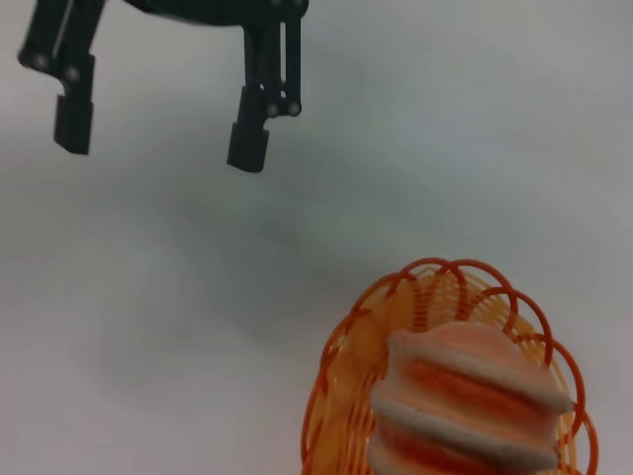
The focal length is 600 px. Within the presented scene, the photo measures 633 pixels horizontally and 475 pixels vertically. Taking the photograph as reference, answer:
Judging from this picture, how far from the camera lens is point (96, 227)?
1.002 ft

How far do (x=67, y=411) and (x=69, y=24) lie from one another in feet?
0.560

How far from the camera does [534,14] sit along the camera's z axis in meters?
0.437

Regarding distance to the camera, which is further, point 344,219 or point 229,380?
point 344,219

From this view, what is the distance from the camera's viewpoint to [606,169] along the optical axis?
0.395 metres

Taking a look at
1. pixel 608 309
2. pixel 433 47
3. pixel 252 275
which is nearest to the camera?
pixel 252 275

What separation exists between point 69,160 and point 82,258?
0.056 m

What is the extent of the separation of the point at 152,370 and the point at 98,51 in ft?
0.610

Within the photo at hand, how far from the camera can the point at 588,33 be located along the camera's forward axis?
0.442m

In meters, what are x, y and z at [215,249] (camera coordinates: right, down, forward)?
(-0.057, 0.006, 0.314)

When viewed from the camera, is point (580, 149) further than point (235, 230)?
Yes

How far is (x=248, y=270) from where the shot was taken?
0.314m

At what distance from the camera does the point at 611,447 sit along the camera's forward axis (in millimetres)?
322

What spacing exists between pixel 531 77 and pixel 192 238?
0.257 meters

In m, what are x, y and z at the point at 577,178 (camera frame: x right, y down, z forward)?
(0.163, -0.039, 0.387)

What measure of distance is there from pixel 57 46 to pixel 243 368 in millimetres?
170

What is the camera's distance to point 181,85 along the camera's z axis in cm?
34.9

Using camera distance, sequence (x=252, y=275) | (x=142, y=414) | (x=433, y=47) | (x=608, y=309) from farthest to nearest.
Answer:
(x=433, y=47)
(x=608, y=309)
(x=252, y=275)
(x=142, y=414)

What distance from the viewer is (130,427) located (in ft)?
0.896

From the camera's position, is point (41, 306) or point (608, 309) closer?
point (41, 306)

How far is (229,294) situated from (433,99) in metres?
0.185

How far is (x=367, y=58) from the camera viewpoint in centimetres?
38.7

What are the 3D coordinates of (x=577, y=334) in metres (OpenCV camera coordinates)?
(0.144, 0.055, 0.343)
